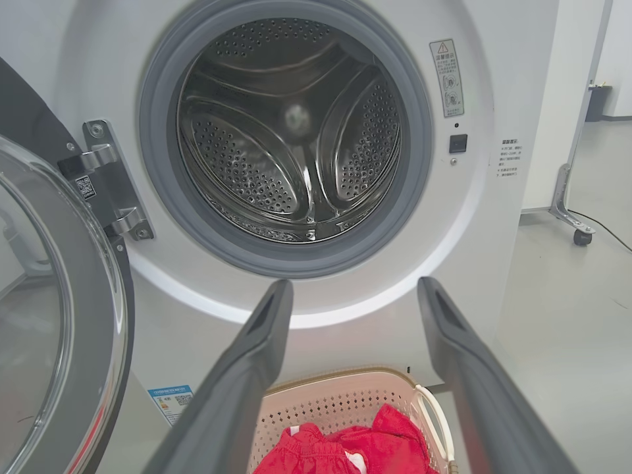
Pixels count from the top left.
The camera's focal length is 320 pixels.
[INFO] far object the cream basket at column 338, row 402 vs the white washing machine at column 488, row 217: the cream basket
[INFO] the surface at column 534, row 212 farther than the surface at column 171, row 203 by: 0.650 m
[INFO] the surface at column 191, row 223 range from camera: 0.414 m
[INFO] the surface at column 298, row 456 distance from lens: 0.420 m
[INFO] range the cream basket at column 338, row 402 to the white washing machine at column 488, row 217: 0.357 m
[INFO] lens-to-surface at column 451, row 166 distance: 0.382 m
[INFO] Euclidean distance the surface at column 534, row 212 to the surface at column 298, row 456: 1.081 m
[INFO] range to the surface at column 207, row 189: 0.430 m
